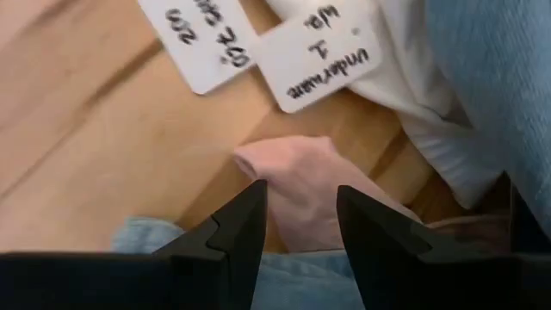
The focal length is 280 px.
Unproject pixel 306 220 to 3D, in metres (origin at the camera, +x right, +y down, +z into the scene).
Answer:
(0.014, 0.030, 0.129)

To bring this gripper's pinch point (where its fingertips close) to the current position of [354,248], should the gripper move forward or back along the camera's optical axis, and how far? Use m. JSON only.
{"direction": "back", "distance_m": 0.022}

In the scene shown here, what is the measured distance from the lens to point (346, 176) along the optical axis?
0.429ft

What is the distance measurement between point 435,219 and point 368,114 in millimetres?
74

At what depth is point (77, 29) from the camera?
0.105 metres

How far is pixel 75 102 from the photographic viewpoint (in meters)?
0.107

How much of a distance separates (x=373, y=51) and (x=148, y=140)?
0.104 meters

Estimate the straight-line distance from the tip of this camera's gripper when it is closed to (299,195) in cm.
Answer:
1.7

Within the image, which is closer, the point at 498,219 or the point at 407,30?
the point at 407,30

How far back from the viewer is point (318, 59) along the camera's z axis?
122 mm

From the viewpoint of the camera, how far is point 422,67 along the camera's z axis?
0.415ft

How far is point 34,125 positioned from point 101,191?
0.034m

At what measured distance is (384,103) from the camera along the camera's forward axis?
0.431 feet

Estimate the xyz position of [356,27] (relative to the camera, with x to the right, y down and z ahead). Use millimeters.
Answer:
(35, -55, 120)

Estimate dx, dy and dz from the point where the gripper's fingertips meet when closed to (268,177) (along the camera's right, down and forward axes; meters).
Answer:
(-0.014, -0.009, 0.012)

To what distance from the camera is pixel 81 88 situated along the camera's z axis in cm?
10.7

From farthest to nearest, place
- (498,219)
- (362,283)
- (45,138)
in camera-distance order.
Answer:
(498,219)
(45,138)
(362,283)

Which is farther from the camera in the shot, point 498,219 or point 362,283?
point 498,219

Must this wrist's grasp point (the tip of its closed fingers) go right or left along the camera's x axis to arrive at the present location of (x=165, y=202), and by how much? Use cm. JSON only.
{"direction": "left", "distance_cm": 5.8}

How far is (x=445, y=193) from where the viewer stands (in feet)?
0.526

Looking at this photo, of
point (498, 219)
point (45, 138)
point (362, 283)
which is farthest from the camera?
point (498, 219)

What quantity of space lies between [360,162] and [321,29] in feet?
0.219

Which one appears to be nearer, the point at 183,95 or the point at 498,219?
the point at 183,95

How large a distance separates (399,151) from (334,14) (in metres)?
0.078

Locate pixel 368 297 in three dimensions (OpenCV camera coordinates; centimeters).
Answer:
(2.6, 4.0, 7.8)

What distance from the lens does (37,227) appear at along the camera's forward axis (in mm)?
106
